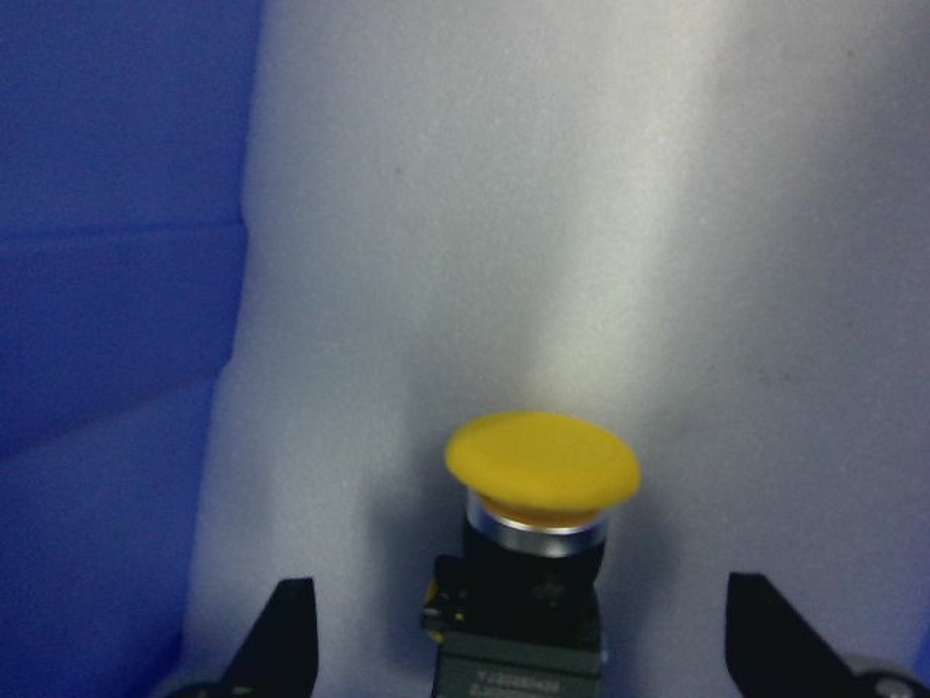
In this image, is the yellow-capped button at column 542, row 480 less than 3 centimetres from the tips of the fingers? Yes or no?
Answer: No.
